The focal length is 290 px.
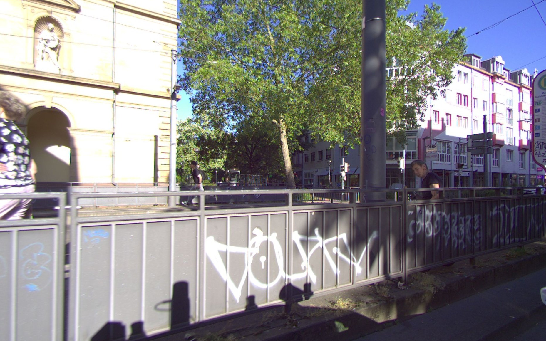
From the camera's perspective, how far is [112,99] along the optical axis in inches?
638

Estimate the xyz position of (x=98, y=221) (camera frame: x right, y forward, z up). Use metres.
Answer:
(-5.34, 8.85, -1.51)

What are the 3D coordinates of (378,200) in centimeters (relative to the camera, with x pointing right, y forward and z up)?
(103, 282, -28)

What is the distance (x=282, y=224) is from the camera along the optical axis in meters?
8.49

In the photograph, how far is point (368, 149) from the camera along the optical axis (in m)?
3.00

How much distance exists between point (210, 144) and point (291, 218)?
2263 centimetres

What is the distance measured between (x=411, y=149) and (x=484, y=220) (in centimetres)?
2928

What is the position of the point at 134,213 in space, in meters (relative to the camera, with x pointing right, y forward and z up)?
(-4.51, 9.41, -1.34)

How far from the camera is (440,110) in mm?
33545

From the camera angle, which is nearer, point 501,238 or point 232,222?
point 501,238

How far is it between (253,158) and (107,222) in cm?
2912

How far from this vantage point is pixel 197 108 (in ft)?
82.5

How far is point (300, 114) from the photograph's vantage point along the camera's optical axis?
21.9m

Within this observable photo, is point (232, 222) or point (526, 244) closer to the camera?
point (526, 244)

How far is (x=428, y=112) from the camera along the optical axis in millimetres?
32354

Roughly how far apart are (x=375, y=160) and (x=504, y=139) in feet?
168

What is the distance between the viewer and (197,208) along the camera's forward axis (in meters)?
10.5

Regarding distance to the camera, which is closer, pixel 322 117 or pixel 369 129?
pixel 369 129

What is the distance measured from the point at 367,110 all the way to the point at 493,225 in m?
2.71

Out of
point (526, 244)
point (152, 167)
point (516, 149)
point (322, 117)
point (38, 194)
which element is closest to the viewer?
point (38, 194)

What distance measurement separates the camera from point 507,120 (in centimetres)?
4292

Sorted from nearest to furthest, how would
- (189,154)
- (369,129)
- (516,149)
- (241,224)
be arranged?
(369,129), (241,224), (516,149), (189,154)

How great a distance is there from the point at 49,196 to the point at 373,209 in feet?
8.19
